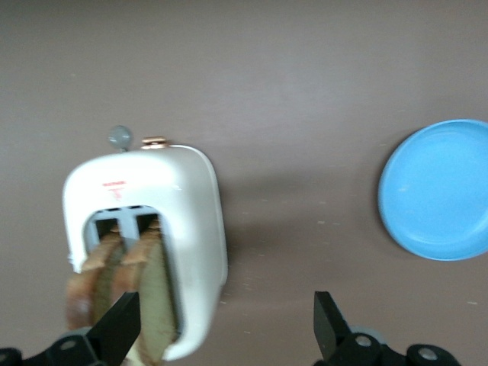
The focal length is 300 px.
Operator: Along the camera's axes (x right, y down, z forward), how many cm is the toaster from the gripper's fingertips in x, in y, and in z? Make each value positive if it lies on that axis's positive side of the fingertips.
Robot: (-6.6, -6.7, 11.0)
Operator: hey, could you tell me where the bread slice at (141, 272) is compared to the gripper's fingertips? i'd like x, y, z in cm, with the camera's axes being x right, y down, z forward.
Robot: (-7.7, 0.9, 8.0)
